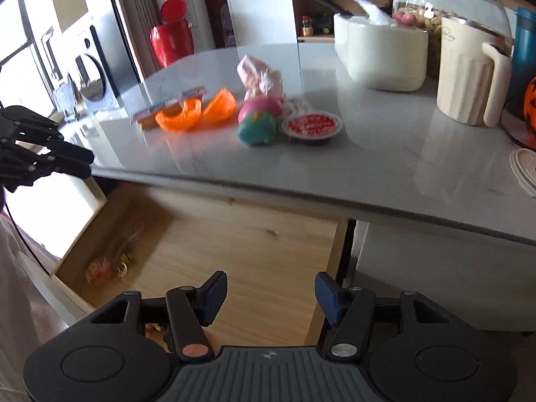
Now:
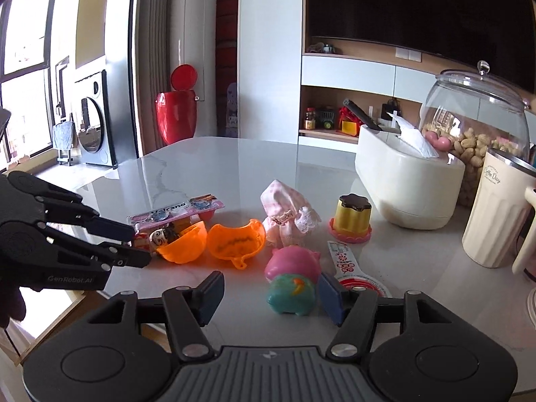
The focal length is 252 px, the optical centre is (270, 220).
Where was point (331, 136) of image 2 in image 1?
[330, 40]
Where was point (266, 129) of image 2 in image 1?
[265, 41]
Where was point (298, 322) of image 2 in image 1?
[276, 149]
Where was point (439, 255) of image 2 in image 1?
[413, 109]
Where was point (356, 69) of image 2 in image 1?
out of view
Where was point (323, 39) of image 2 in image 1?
out of view
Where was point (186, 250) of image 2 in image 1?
[187, 119]
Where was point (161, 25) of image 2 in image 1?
out of view
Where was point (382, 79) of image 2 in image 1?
out of view
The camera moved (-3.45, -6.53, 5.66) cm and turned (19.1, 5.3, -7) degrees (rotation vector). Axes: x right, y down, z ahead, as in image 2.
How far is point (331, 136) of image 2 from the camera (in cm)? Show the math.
Same point in image 1: (330, 40)
Lens distortion: too large to triangulate
Estimated depth ≈ 143.5 cm
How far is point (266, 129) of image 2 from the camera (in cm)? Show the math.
Same point in image 1: (265, 41)
Lens distortion: too large to triangulate
Estimated depth ≈ 153.6 cm
